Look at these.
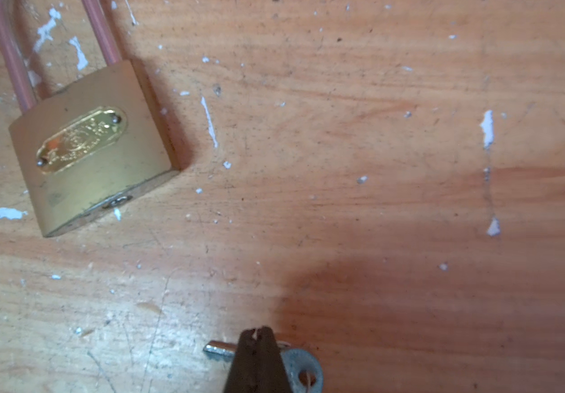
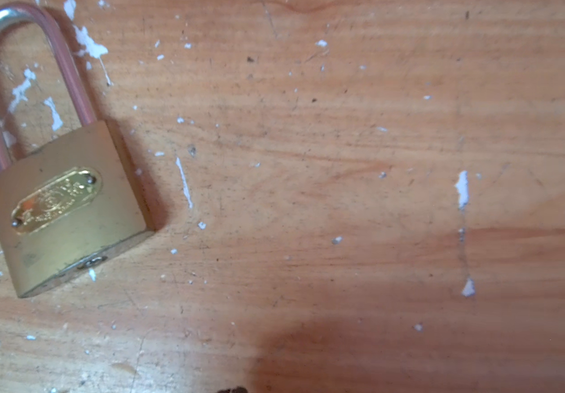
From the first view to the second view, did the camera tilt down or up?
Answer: up
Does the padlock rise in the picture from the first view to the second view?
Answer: no
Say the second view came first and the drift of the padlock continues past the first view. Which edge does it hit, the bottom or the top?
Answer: the top
